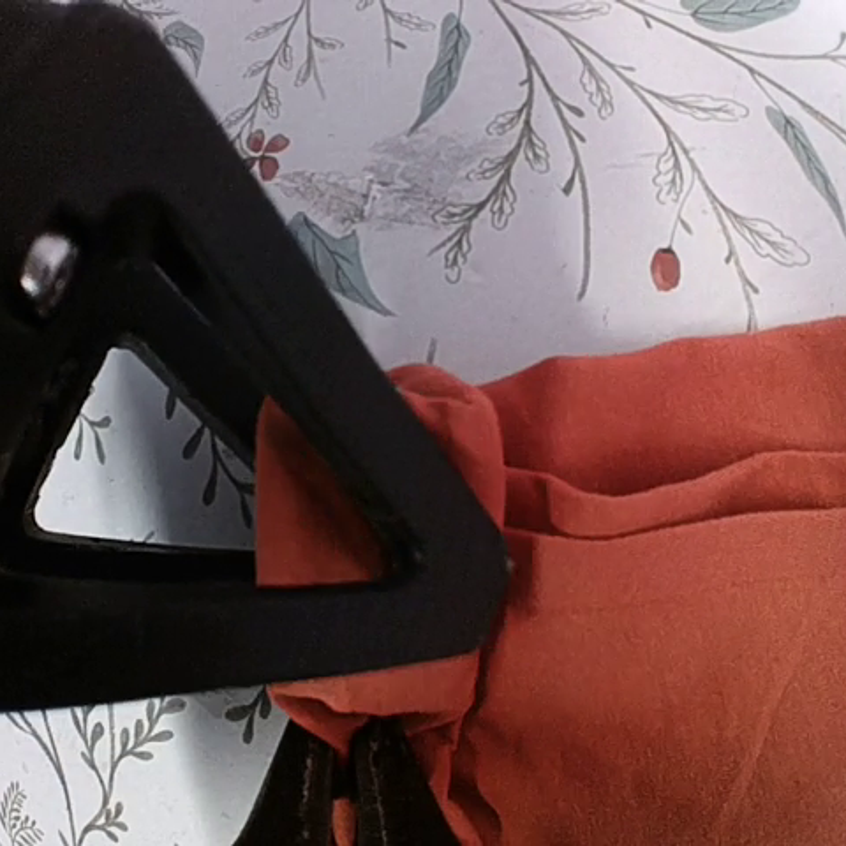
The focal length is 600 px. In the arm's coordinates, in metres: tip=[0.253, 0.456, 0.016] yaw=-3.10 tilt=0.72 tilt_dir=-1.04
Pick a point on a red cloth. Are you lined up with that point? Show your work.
Red cloth: pixel (681, 679)
Going straight down, the gripper lands at: (364, 711)
Gap right in the picture: about 0.054 m
Gap up in the picture: about 0.009 m
Picture right, in the arm's axes = (cos(yaw), sin(yaw)) = (cos(-3.10), sin(-3.10)) = (-0.999, -0.042)
Picture up, in the arm's axes = (-sin(yaw), cos(yaw)) = (0.042, -0.999)
Move = gap right * picture right + gap up * picture up = 0.054 * (-0.999, -0.042) + 0.009 * (0.042, -0.999) = (-0.054, -0.011) m
Target = tip + move = (0.253, 0.456) + (-0.054, -0.011) = (0.199, 0.445) m
Distance to move = sqrt((-0.054)^2 + (-0.011)^2) = 0.055 m
Lined up (within 0.02 m)? 0.055 >= 0.02, so no
